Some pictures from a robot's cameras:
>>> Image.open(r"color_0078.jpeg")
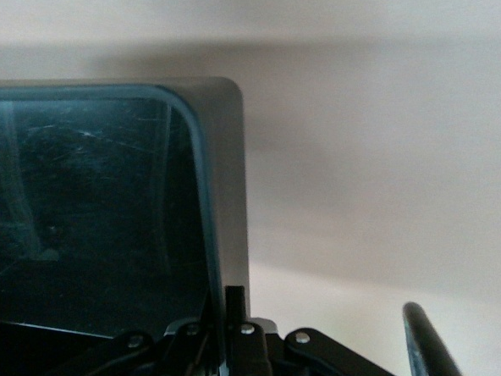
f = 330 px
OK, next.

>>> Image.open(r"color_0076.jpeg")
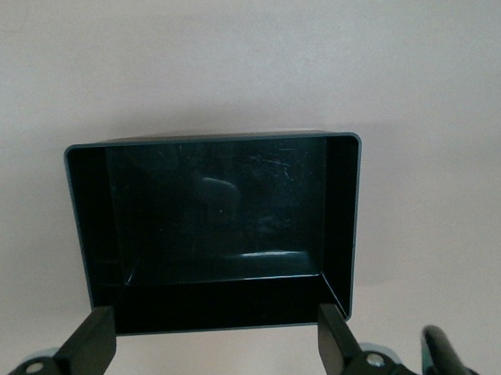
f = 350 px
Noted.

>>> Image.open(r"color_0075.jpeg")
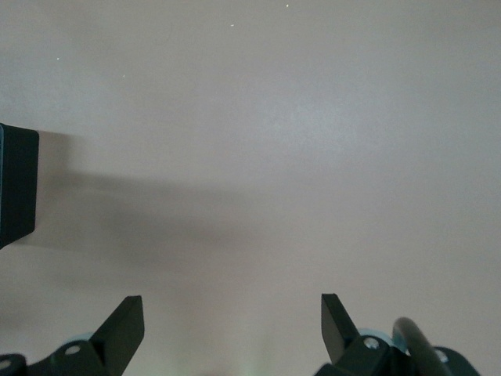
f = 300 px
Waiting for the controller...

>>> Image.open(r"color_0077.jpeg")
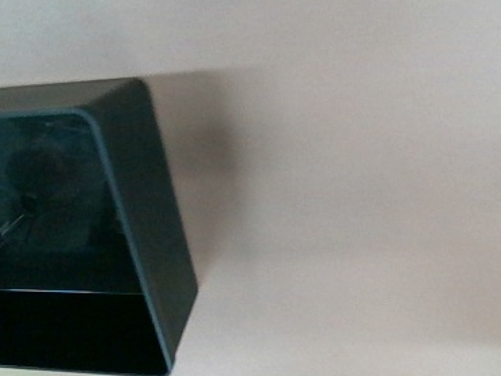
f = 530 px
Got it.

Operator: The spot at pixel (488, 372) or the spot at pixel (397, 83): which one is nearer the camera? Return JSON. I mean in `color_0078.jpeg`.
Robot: {"result": "spot at pixel (397, 83)"}
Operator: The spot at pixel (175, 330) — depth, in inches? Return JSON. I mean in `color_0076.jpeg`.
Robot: {"result_in": 15.6}
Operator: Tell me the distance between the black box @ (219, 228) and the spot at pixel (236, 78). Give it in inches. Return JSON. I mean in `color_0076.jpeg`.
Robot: {"result_in": 8.0}
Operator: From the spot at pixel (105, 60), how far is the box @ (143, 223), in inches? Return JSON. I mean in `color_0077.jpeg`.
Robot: {"result_in": 5.6}
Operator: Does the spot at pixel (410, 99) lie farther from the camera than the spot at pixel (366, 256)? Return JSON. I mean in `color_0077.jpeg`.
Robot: {"result": false}
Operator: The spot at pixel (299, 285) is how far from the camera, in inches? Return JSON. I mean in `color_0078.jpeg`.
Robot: {"result_in": 17.0}
